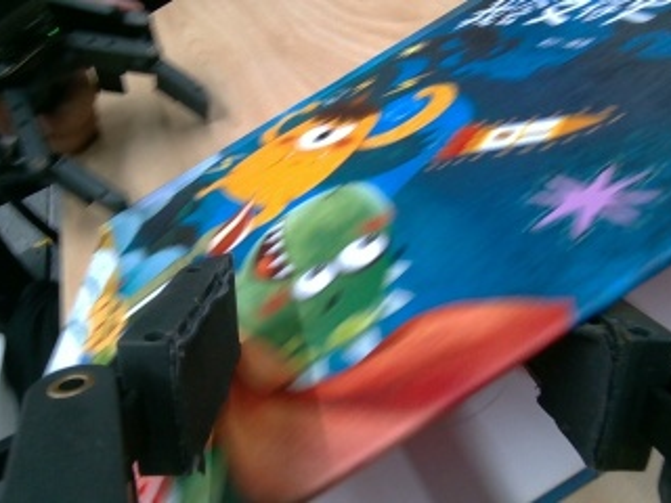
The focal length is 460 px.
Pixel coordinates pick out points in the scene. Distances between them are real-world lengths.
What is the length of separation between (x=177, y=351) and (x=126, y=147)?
0.28m

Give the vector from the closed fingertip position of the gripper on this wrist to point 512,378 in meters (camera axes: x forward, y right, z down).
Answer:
(0.027, 0.045, 0.032)

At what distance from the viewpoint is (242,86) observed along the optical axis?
0.30 metres

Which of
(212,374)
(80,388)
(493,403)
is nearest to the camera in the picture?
(80,388)

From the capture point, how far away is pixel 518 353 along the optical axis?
0.07m

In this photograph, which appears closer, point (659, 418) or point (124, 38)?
point (659, 418)

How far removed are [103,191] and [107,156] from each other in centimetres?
8.2

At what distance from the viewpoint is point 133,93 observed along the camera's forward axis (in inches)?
13.85

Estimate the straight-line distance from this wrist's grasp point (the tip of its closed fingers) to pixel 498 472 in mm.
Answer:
68

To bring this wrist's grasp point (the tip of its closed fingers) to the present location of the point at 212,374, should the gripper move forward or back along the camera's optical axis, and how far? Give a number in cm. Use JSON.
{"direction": "back", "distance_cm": 3.1}

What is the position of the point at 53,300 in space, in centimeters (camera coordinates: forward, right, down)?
(33.8, -21.0, 3.7)

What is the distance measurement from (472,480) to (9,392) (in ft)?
0.92

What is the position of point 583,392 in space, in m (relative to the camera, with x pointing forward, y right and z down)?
(0.074, 0.040, 0.023)

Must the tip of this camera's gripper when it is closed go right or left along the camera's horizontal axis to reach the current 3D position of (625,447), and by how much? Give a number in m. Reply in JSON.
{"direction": "right", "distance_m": 0.035}

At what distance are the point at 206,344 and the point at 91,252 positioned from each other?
0.680ft

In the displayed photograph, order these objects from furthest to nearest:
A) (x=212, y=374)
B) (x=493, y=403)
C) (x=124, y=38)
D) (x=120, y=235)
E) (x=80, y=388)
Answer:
1. (x=124, y=38)
2. (x=120, y=235)
3. (x=493, y=403)
4. (x=212, y=374)
5. (x=80, y=388)

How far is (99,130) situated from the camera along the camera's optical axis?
0.33m

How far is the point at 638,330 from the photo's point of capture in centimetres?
6.8

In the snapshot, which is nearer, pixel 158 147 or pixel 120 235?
pixel 120 235

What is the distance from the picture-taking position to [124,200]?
244mm

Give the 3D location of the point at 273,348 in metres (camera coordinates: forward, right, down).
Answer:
(0.097, -0.013, 0.021)

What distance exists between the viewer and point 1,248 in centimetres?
41.9

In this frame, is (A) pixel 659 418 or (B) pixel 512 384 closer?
(A) pixel 659 418

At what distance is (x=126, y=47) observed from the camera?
0.26 m

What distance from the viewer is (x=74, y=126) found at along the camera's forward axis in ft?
0.98

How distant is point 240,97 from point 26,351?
0.712 feet

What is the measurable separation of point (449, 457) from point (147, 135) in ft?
0.89
